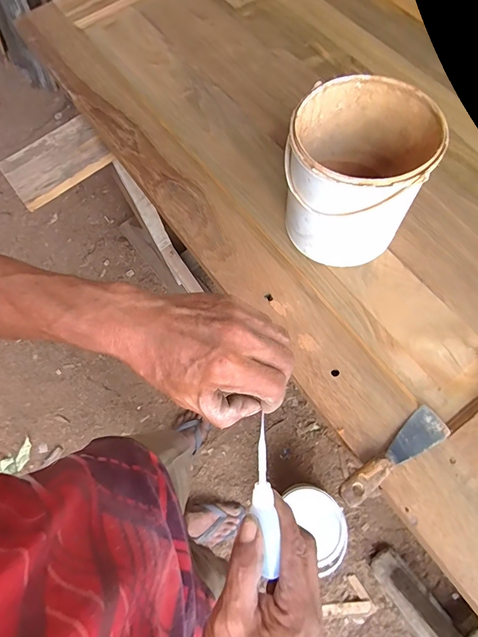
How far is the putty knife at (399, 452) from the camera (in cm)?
48.3
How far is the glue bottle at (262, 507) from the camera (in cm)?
30.7
